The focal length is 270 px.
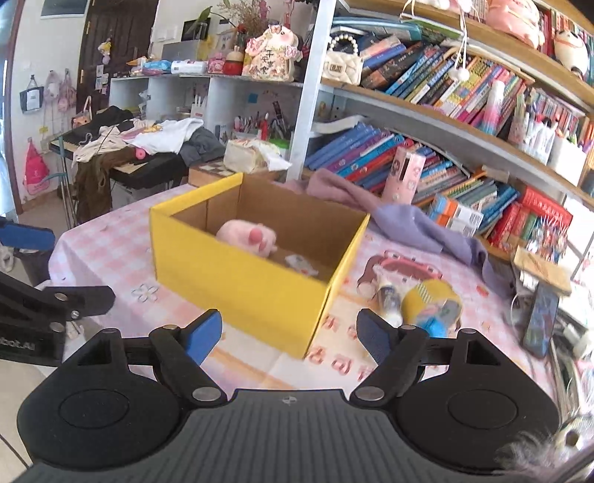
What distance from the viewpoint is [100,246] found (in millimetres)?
408

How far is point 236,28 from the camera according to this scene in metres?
0.854

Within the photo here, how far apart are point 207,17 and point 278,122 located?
0.733m

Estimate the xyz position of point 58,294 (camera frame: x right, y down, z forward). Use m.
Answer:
(-0.118, 0.024, 0.104)

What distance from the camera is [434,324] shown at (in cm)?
35.5

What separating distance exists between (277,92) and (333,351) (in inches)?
39.73

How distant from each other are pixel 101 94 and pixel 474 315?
2.441m

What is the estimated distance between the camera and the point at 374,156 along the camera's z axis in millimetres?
741

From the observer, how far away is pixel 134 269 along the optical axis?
38.0 cm

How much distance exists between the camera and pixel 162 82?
3.329ft

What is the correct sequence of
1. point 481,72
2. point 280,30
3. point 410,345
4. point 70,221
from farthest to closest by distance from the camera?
point 70,221 → point 280,30 → point 481,72 → point 410,345

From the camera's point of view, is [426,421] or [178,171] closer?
[426,421]

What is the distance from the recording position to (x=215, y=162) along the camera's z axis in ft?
2.433

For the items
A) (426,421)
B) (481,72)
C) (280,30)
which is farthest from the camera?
(280,30)

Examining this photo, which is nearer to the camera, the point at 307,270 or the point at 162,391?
the point at 162,391

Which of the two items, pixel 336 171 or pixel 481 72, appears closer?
pixel 481 72

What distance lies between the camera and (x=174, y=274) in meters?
0.342

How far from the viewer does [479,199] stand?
63.7 cm

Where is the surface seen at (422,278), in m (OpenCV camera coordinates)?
(0.274, 0.063, 0.513)

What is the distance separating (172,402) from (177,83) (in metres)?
1.427

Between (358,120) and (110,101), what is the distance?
131.8cm

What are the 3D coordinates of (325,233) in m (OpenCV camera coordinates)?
(0.062, -0.024, 0.456)

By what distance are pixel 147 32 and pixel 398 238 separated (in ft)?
5.760
